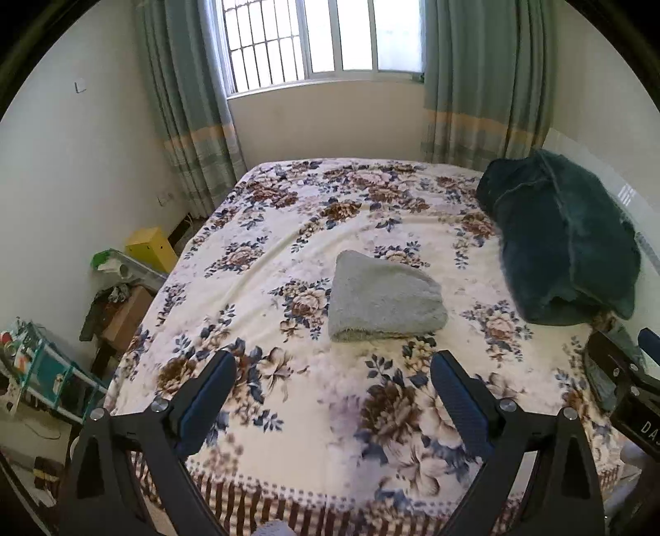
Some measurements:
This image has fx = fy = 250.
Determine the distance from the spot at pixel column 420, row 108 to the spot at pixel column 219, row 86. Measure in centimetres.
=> 141.8 cm
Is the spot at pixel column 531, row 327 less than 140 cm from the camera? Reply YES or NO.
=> YES
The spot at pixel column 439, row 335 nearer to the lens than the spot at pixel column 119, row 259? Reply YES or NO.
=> YES
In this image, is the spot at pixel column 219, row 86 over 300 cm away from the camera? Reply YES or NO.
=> NO
